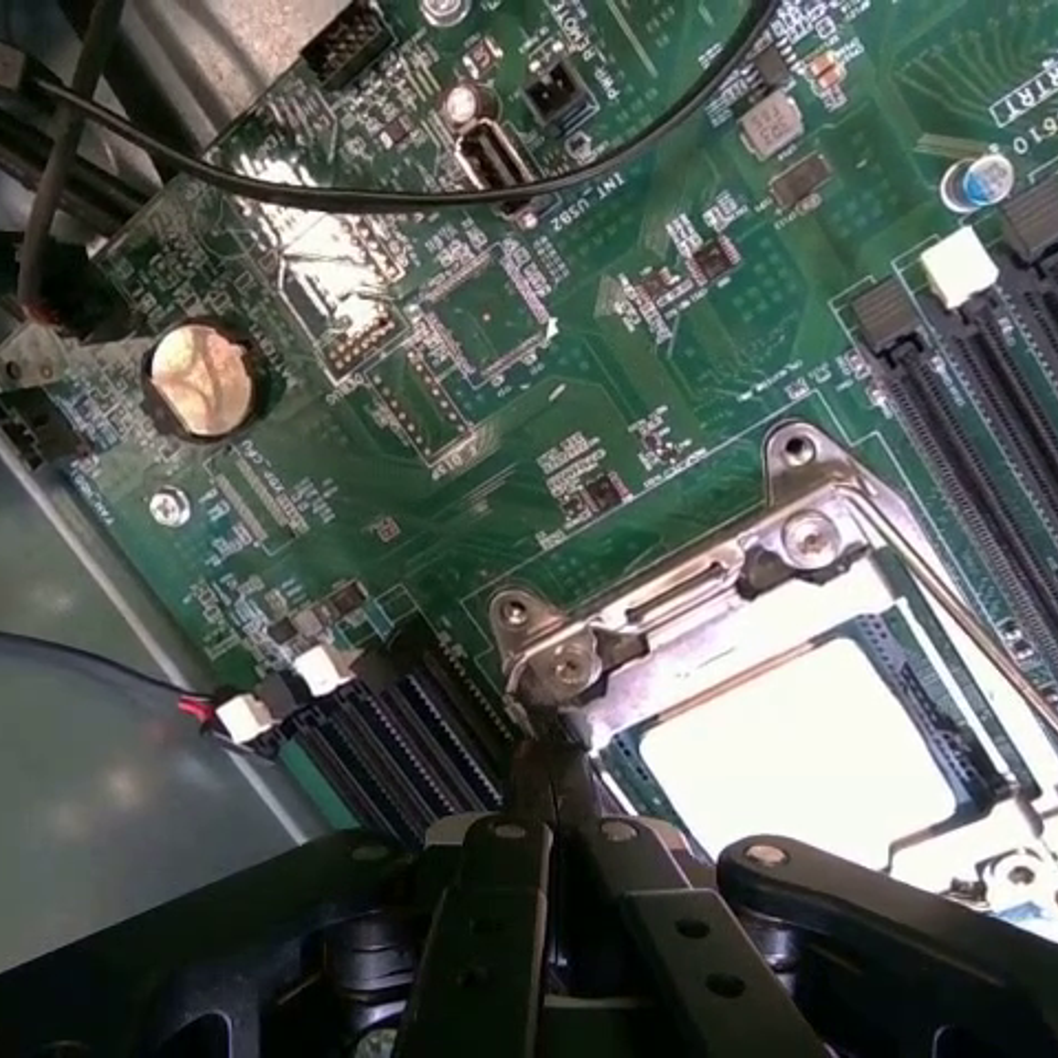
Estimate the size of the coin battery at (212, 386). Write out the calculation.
Real size ~ 2.1 cm
Opposite edges: (172, 326), (240, 427)
Size in pixels = sqrt((240 - 172)**2 + (427 - 326)**2) = 122 px
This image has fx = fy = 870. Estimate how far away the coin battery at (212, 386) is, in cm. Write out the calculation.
Depth = focal length * real size / size in pixels = 870 * 2.1 / 122 = 15.0 cm
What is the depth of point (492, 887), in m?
0.094
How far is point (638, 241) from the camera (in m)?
0.136
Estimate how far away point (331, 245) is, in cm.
14.7
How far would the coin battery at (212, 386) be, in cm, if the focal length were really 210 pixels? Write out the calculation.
Depth = focal length * real size / size in pixels = 210 * 2.1 / 122 = 3.6 cm
